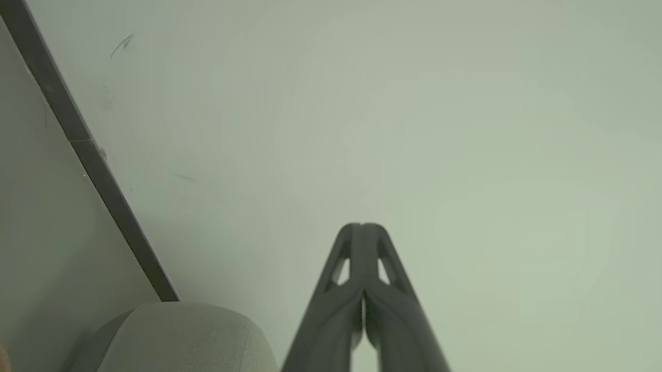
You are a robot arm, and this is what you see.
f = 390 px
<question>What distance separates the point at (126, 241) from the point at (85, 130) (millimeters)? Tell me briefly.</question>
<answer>242 mm</answer>
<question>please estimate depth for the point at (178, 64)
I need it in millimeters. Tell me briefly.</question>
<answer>684 mm, roughly.</answer>
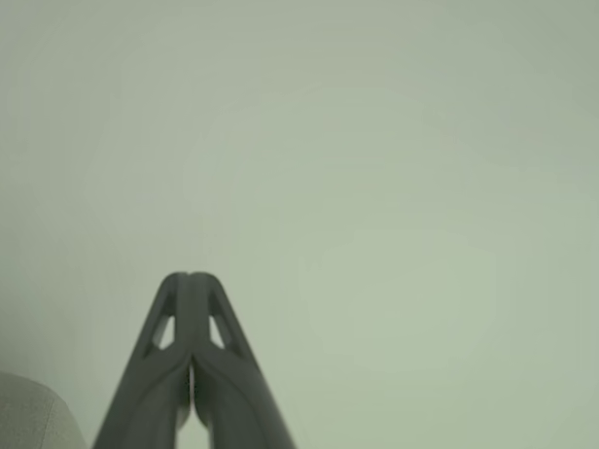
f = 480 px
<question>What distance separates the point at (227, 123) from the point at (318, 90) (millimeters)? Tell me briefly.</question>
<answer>99 mm</answer>
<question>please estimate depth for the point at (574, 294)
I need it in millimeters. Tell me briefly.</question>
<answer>674 mm, roughly.</answer>
